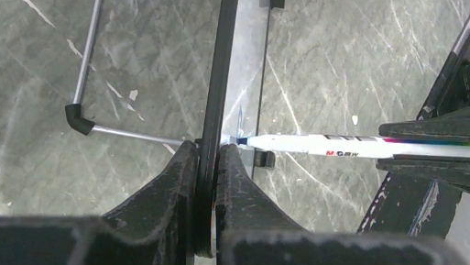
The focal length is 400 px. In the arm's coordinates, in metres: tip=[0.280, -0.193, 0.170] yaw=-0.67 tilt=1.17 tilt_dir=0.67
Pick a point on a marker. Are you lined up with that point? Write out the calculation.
Marker: pixel (318, 145)
Where the gripper would land if it went straight down: (109, 171)
Offset right in the picture ≈ 0.061 m
Offset up in the picture ≈ 0.007 m
Picture right, in the arm's axes = (cos(yaw), sin(yaw)) = (cos(-0.67), sin(-0.67)) = (0.784, -0.621)
Picture up, in the arm's axes = (-sin(yaw), cos(yaw)) = (0.621, 0.784)
Move = offset right * picture right + offset up * picture up = 0.061 * (0.784, -0.621) + 0.007 * (0.621, 0.784) = (0.052, -0.032) m
Target = tip + move = (0.280, -0.193) + (0.052, -0.032) = (0.332, -0.225) m
Length of the move = sqrt(0.052^2 + (-0.032)^2) = 0.061 m
Lined up (within 0.02 m)? 0.061 >= 0.02, so no
